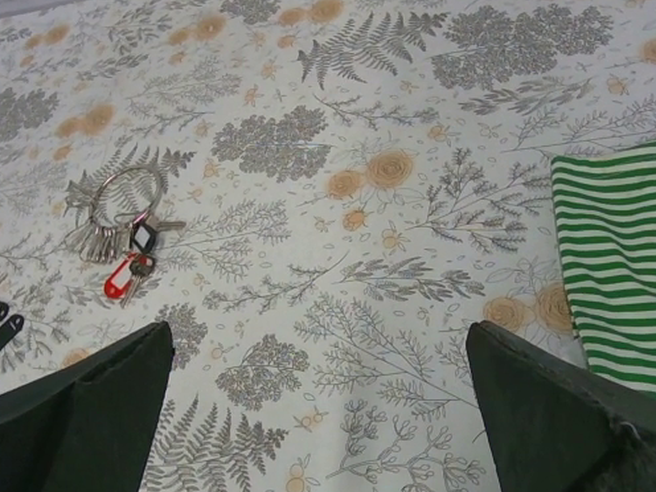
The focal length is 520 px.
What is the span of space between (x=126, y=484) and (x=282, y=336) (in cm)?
28.6

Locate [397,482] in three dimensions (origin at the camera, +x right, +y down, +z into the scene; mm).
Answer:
(44, 152, 325)

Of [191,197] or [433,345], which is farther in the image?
[191,197]

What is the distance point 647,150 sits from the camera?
1.191 ft

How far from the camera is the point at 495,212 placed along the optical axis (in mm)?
397

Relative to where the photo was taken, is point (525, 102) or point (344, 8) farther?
point (344, 8)

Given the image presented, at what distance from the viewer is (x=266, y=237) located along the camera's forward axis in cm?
44.9

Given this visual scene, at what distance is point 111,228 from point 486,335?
453 mm

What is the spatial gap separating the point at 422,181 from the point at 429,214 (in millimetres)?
33

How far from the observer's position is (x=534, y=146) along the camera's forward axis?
416mm

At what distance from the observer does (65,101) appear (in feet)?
2.093

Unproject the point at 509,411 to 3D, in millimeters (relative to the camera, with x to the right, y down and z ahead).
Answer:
(42, 38, 117)

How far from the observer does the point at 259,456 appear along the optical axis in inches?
14.13

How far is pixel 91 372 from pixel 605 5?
1.712 feet

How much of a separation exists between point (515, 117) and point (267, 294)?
0.251m

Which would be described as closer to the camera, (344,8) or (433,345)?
(433,345)

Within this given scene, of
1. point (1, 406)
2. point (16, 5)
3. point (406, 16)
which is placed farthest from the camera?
point (16, 5)

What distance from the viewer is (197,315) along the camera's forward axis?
43.1cm

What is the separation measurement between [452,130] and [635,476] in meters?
0.404

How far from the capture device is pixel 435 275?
38.6cm

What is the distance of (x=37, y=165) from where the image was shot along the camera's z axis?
0.593 metres

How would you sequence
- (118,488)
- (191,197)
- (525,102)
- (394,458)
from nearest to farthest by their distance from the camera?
(118,488), (394,458), (525,102), (191,197)

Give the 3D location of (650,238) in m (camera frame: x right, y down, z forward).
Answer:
(0.212, -0.005, 0.341)
